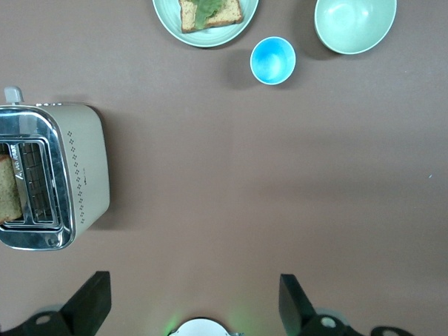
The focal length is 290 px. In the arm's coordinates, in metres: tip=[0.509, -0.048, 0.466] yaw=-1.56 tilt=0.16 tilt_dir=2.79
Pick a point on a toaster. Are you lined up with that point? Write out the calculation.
Toaster: at (85, 170)
Where the gripper would land: (220, 158)
Offset right in the image ~ -0.245 m
Offset up in the image ~ -0.002 m
Image right, in the arm's axes = (cos(yaw), sin(yaw)) = (cos(-1.56), sin(-1.56)) = (0.011, -1.000)
Image up, in the arm's axes = (-sin(yaw), cos(yaw)) = (1.000, 0.011)
Move = offset right * image right + offset up * image up = -0.245 * (0.011, -1.000) + (-0.002) * (1.000, 0.011) = (-0.005, 0.245) m
New position = tip + move = (0.509, -0.048) + (-0.005, 0.245) = (0.504, 0.197) m
Distance to move = sqrt((-0.005)**2 + 0.245**2) = 0.245 m
Lined up (within 0.02 m)? 0.245 >= 0.02, so no
